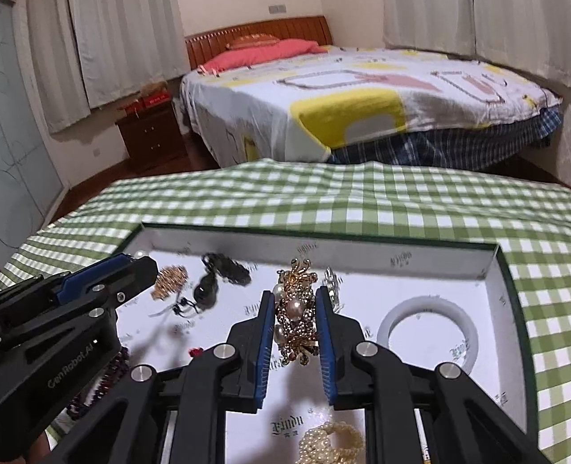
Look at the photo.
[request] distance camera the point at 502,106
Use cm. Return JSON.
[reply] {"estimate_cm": 56.3}
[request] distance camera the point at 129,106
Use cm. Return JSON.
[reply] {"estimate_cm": 161.9}
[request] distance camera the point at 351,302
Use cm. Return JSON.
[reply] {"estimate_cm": 18.4}
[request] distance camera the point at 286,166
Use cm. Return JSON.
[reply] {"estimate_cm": 39.0}
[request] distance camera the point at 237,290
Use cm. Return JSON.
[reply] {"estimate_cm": 21.0}
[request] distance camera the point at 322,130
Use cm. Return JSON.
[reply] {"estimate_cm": 39.6}
